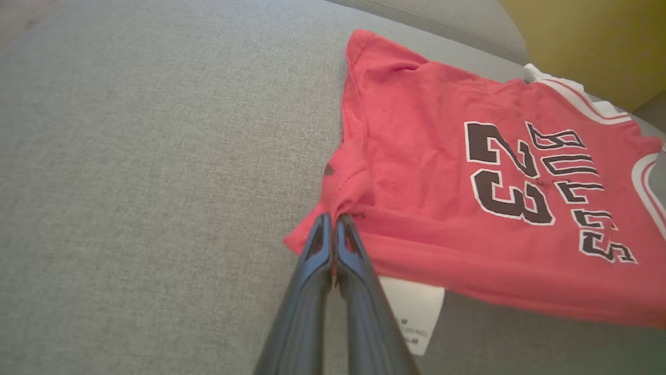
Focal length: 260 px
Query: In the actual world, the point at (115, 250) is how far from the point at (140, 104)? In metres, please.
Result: Just about 0.109m.
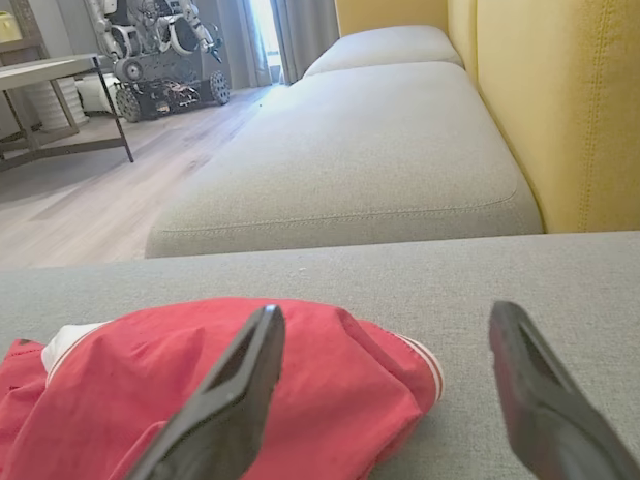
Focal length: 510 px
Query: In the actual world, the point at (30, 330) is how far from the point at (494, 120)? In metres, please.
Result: Just about 0.931m.
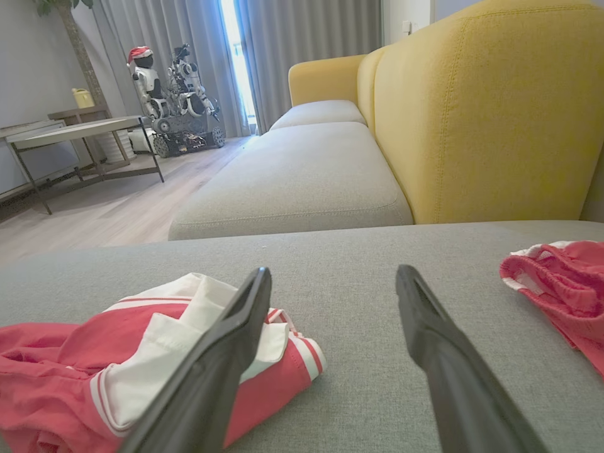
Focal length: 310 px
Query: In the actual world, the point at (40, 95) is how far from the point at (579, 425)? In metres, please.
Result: Just about 3.700m.
